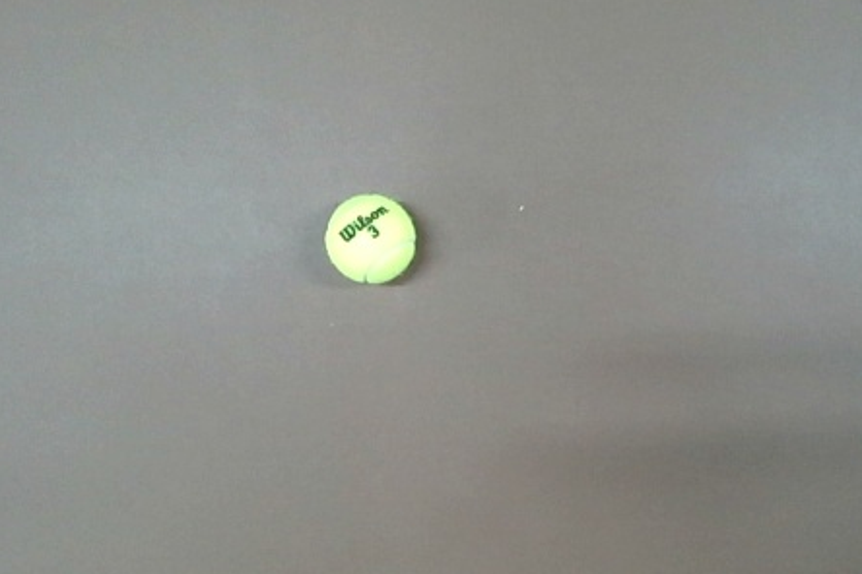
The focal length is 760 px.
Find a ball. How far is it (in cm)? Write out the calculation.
Pixel: (371, 235)
Endpoints: (369, 194), (369, 282)
Apparent size = 282 − 194 = 88 px
Real size ≈ 6.6 cm
Distance from the camera = focal length × real size / apparent size = 760 × 6.6 / 88 = 57.0 cm
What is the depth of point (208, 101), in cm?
60.2
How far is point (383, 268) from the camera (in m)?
0.570
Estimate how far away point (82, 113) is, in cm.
60.1
